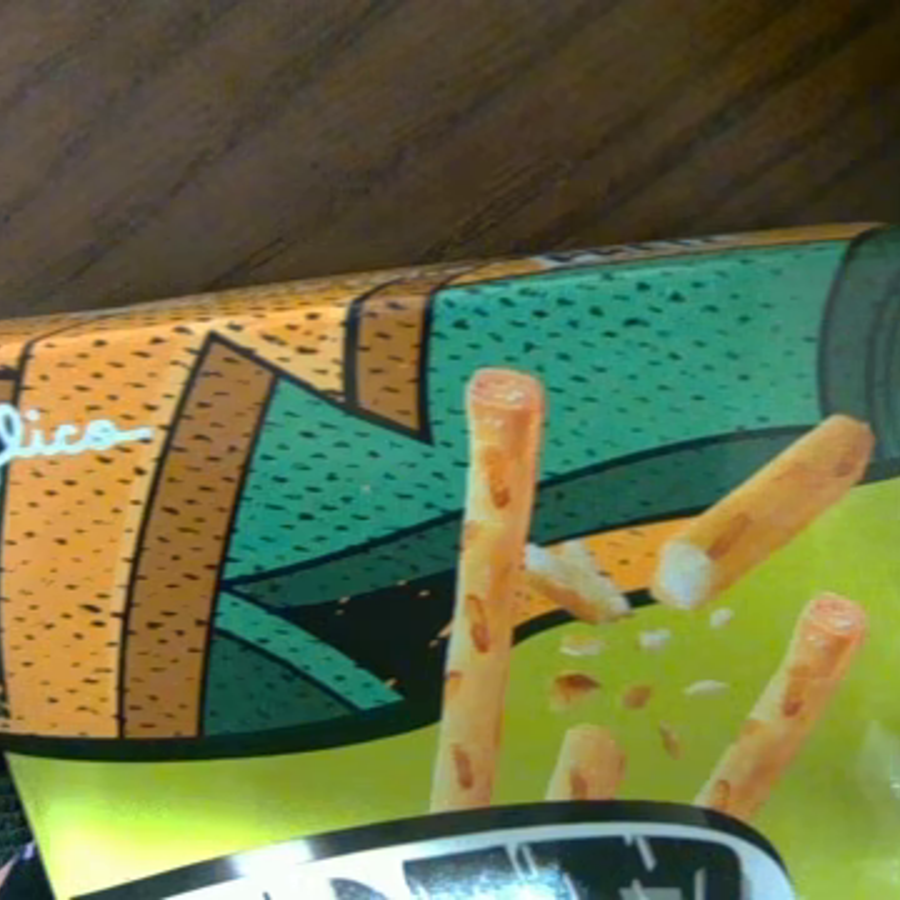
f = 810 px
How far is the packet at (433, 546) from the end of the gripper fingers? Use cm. 3.9
